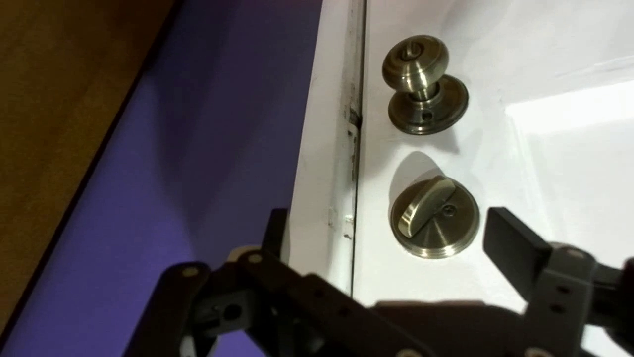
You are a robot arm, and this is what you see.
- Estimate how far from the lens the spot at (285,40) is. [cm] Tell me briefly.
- Depth: 49.4 cm.
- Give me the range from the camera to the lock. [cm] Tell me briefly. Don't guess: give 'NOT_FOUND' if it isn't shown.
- Estimated at 25.5 cm.
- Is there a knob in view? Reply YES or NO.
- YES
